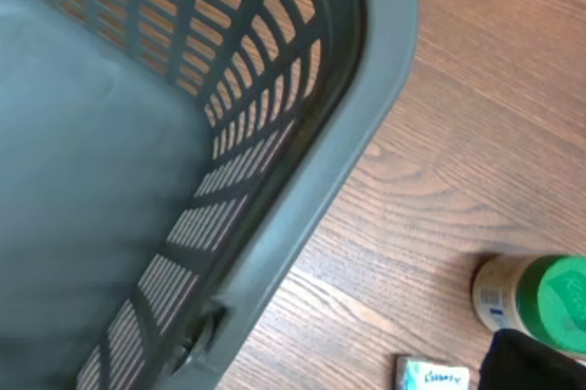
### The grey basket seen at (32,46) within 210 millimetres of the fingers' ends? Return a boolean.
false

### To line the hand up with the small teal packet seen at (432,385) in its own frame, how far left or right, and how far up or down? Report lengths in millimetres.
Shift 164 millimetres to the right and 269 millimetres down.

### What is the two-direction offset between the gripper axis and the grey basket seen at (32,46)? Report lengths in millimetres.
The sideways and vertical offset from the gripper's axis to the grey basket seen at (32,46) is 138 millimetres to the left and 49 millimetres down.

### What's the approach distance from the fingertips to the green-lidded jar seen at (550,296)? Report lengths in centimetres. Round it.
Something like 23 centimetres.

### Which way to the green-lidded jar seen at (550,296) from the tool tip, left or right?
My answer: right.

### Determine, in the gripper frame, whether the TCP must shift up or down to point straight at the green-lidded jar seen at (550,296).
In the tool frame, pointing straight at the green-lidded jar seen at (550,296) requires the gripper to move down.

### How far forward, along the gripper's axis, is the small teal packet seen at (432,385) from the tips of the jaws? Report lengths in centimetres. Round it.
23 centimetres.

